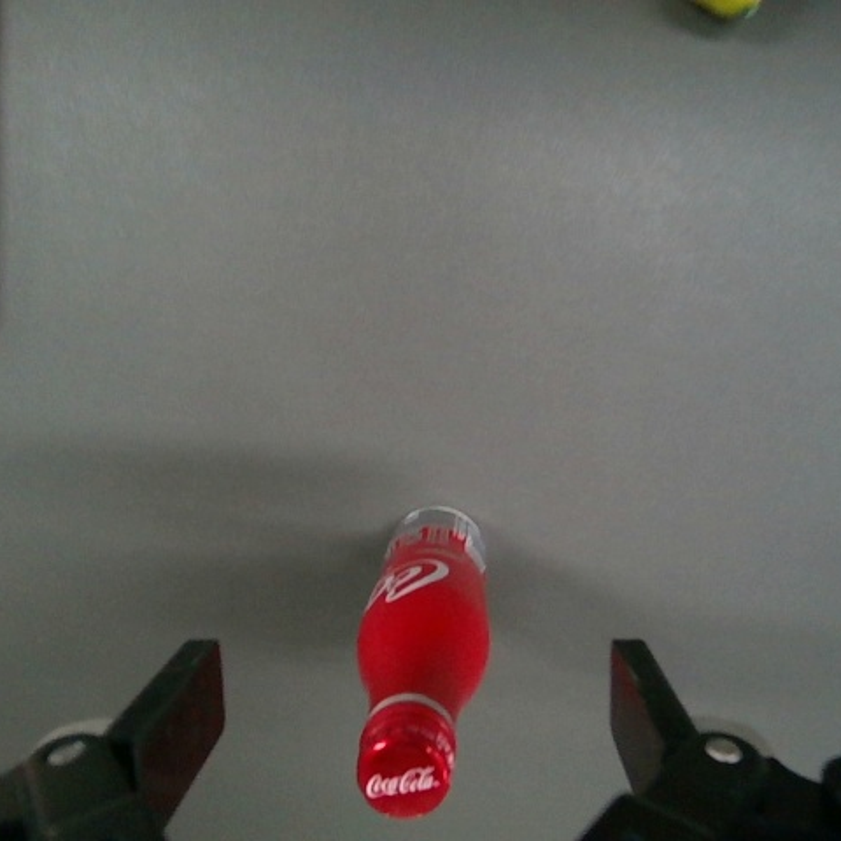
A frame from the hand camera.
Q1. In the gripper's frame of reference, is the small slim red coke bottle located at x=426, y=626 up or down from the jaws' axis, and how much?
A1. down: 1.2 inches

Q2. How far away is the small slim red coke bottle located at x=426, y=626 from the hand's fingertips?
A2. 3.5 inches

